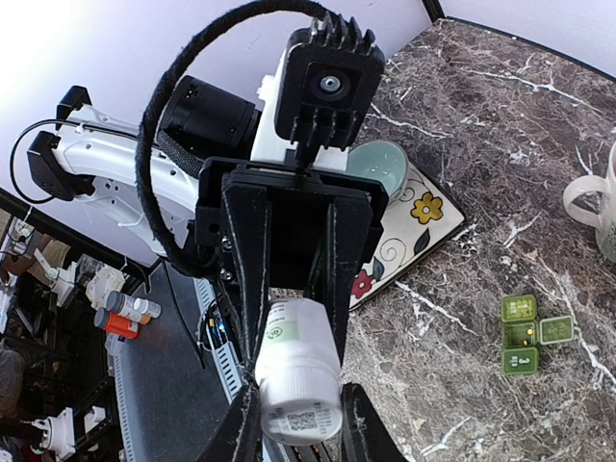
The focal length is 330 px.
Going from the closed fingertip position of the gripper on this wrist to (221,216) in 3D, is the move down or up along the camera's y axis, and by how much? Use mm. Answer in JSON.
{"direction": "up", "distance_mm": 59}

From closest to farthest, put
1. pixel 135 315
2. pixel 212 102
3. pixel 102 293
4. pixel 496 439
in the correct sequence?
pixel 212 102, pixel 496 439, pixel 135 315, pixel 102 293

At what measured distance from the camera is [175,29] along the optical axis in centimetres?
50.9

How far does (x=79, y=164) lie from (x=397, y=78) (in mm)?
596

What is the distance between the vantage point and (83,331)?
9.264 ft

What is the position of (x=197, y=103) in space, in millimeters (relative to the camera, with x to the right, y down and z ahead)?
(-70, -89, 209)

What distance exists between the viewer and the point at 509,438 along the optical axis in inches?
10.14

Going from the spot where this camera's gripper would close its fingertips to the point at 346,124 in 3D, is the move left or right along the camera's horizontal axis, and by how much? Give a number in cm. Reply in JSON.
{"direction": "right", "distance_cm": 1.9}

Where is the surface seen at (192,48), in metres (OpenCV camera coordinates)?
(-0.037, -0.063, 0.098)

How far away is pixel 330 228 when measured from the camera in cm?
14.1

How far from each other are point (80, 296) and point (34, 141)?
1113mm

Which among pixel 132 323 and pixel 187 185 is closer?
pixel 187 185

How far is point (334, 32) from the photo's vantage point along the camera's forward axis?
9.9 centimetres

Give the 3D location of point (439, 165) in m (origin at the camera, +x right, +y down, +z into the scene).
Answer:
(0.216, -0.103, 0.471)

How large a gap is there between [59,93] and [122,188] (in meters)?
0.321

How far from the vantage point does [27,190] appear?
54.7cm

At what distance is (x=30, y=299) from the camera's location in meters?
2.588

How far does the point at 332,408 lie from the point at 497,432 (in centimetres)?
32.9

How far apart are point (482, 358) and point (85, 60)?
78.0 cm

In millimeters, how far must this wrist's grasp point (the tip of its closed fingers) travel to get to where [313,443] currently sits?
31

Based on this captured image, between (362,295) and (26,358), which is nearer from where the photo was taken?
(362,295)

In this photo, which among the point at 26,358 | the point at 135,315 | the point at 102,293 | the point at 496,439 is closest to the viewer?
the point at 496,439

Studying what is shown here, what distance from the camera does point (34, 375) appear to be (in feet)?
7.621

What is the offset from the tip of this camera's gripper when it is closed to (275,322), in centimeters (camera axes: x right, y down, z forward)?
(-0.8, -2.1, 1.5)

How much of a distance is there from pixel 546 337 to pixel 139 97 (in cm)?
74.6

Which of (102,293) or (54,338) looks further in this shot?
(54,338)

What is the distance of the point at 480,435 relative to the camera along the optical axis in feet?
0.913
